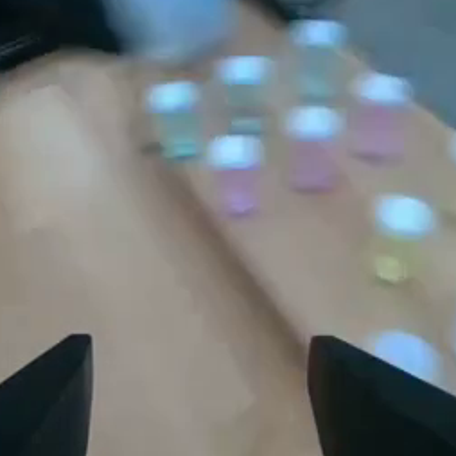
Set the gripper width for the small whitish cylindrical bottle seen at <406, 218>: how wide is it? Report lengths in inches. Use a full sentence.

A grasp on the small whitish cylindrical bottle seen at <406, 218> requires a jaw opening of about 1.2 in.

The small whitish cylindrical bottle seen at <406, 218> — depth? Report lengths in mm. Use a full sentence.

The small whitish cylindrical bottle seen at <406, 218> appears at a camera distance of 333 mm.

